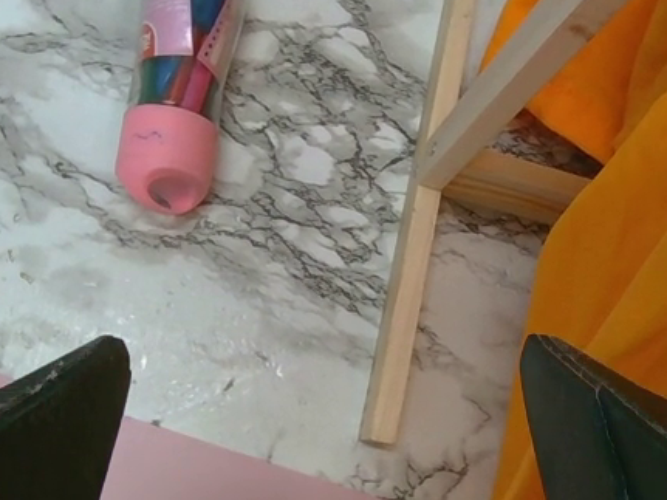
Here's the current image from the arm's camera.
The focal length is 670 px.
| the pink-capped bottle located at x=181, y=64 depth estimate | 30 centimetres |
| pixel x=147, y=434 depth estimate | 29 centimetres |
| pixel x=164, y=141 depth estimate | 29 centimetres |
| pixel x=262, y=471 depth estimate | 30 centimetres |
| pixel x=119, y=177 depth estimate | 30 centimetres |
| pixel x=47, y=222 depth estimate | 31 centimetres |
